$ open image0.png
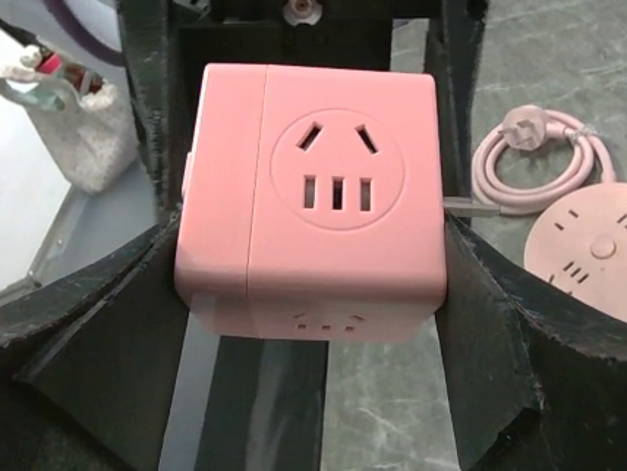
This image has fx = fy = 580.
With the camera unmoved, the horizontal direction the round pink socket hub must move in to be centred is left.
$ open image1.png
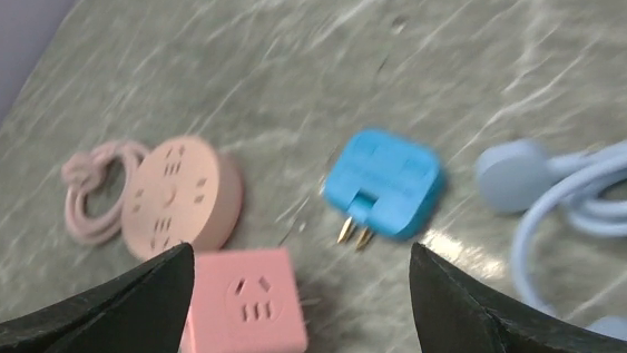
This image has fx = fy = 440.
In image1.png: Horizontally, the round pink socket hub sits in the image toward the left.
